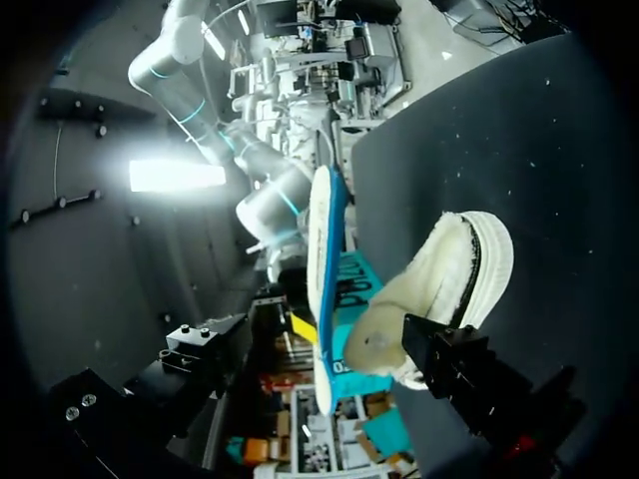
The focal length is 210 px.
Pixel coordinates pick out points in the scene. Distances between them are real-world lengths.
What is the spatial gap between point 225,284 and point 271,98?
13.074ft

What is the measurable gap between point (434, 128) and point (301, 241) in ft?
1.009

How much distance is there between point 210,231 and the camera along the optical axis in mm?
3895

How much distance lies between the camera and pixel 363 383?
0.462 metres

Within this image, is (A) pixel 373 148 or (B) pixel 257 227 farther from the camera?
(A) pixel 373 148

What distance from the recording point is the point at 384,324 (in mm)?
221

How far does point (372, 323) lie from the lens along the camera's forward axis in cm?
22.0

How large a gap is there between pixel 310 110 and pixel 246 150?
13.051ft

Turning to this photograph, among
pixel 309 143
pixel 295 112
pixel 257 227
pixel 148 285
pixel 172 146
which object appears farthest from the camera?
pixel 309 143

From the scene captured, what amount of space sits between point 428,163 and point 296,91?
12.559 ft

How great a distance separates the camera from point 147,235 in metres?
2.030

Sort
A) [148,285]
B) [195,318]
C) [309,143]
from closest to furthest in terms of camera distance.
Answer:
[148,285]
[195,318]
[309,143]

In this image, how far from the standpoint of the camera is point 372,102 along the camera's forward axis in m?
2.013

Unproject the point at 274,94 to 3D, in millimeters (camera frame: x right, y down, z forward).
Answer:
(-438, -1298, 1432)

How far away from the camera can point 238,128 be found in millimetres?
545

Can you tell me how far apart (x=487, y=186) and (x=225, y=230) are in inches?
200.39

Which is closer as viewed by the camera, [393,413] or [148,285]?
[393,413]

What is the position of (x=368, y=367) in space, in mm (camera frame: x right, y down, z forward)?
(48, 135, 203)

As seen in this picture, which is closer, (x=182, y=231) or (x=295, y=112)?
(x=182, y=231)

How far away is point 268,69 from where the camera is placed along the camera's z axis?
1.280m

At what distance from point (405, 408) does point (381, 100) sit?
2366 millimetres

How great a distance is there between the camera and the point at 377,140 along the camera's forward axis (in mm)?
415

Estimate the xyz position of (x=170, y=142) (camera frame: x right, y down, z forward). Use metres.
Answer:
(-2.331, -1.559, 2.254)
